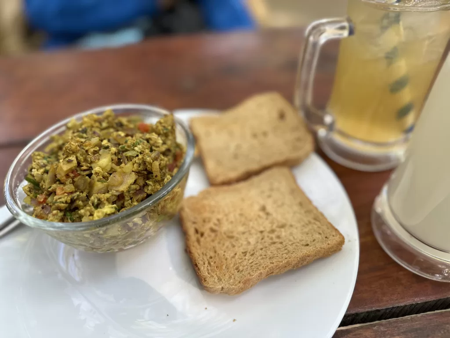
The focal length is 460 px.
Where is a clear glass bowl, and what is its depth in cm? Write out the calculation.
Pixel: (114, 224)
Opposite edges: (8, 208), (186, 180)
Apparent span = √((186 - 8)² + (208 - 180)²) = 180 px
Real span ≈ 11.5 cm
Depth = focal length × real span / apparent span = 460 × 11.5 / 180 = 29.4 cm
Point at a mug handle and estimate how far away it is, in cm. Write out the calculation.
Pixel: (311, 64)
Opposite edges: (306, 120), (326, 19)
Apparent span = √((326 - 306)² + (120 - 19)²) = 103 px
Real span ≈ 8.5 cm
Depth = focal length × real span / apparent span = 460 × 8.5 / 103 = 38.0 cm
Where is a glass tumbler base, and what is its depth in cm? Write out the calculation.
Pixel: (359, 152)
Opposite edges: (319, 143), (399, 161)
Apparent span = √((399 - 319)² + (161 - 143)²) = 82 px
Real span ≈ 7.1 cm
Depth = focal length × real span / apparent span = 460 × 7.1 / 82 = 39.8 cm
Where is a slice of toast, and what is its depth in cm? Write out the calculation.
Pixel: (254, 231)
Opposite edges: (186, 242), (325, 218)
Apparent span = √((325 - 186)² + (242 - 218)²) = 141 px
Real span ≈ 10.1 cm
Depth = focal length × real span / apparent span = 460 × 10.1 / 141 = 33.0 cm
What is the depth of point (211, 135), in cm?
41.3
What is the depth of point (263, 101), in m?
0.448
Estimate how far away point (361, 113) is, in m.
0.377
